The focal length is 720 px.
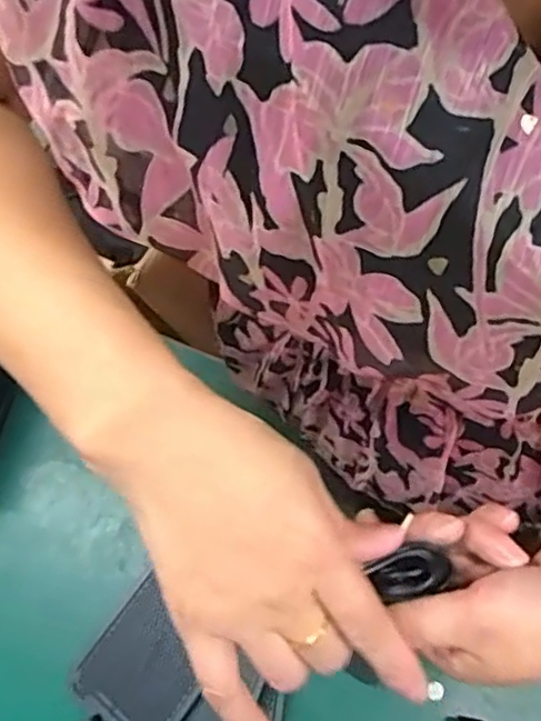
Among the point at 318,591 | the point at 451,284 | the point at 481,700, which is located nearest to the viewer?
the point at 451,284

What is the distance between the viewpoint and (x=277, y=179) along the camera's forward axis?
182 millimetres

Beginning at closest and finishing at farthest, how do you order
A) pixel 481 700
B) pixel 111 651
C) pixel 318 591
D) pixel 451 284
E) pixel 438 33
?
pixel 438 33
pixel 451 284
pixel 318 591
pixel 481 700
pixel 111 651

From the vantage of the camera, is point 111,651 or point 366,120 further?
point 111,651

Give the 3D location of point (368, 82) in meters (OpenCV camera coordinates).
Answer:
(0.021, -0.060, 0.151)

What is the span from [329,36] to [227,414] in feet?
0.538

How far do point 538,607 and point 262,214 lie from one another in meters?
0.180

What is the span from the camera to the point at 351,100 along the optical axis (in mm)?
153

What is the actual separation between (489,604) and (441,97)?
0.202 m

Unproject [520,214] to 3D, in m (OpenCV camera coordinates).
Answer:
(0.057, -0.034, 0.157)

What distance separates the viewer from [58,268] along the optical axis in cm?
28.8

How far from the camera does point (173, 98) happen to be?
19.2 cm

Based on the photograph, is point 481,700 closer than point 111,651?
Yes

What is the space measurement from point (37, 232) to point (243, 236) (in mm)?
115

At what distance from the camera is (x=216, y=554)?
0.891 feet

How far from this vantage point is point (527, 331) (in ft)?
0.567

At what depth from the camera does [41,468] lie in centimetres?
55.4

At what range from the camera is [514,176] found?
0.508 feet

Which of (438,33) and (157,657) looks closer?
(438,33)

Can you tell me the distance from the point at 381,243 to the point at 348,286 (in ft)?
0.070

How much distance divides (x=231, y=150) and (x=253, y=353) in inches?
8.63

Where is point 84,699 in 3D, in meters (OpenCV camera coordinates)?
(-0.110, 0.206, 0.474)

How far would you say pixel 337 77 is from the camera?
0.151 meters
